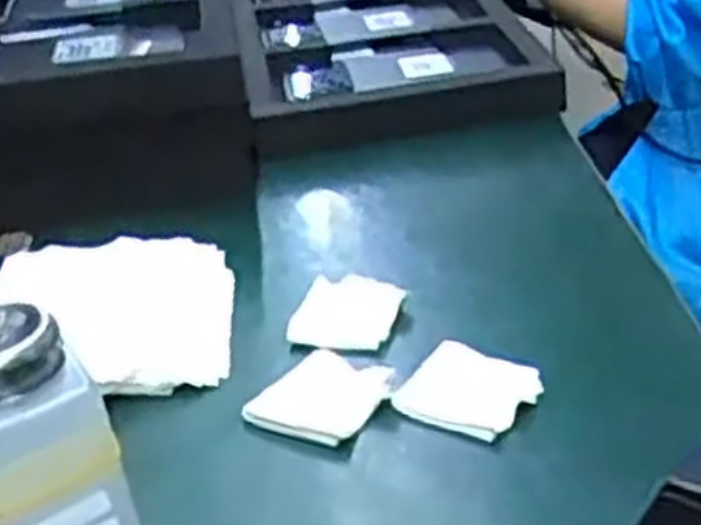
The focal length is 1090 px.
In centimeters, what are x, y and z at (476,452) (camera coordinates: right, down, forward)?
(5.4, 8.1, 47.0)

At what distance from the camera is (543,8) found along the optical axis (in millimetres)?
941

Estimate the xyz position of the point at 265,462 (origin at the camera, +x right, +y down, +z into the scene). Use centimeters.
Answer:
(-3.6, 8.6, 49.0)

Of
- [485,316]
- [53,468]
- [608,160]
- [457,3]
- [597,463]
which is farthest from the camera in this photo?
[608,160]

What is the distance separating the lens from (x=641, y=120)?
1033 mm

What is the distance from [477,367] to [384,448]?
0.201 ft

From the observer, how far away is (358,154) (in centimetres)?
71.4

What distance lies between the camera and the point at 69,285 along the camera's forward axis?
23.90 inches

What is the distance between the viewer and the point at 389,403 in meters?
0.50

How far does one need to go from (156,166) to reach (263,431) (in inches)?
9.83

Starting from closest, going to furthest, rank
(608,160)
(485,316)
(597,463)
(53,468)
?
(53,468), (597,463), (485,316), (608,160)

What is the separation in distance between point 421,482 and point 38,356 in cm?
16.1

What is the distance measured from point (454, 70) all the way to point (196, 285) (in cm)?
26.7

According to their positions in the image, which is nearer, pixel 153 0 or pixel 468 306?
pixel 468 306

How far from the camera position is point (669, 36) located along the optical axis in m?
0.83

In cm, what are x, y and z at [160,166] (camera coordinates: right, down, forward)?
(-11.5, -6.0, 69.7)

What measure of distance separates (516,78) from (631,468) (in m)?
0.34

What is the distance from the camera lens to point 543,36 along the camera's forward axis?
1031 mm

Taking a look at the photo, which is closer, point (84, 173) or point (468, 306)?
point (468, 306)

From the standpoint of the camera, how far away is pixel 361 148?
28.23 inches

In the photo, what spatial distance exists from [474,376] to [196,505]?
132 millimetres

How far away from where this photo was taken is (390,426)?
0.49 m

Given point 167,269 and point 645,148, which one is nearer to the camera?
point 167,269
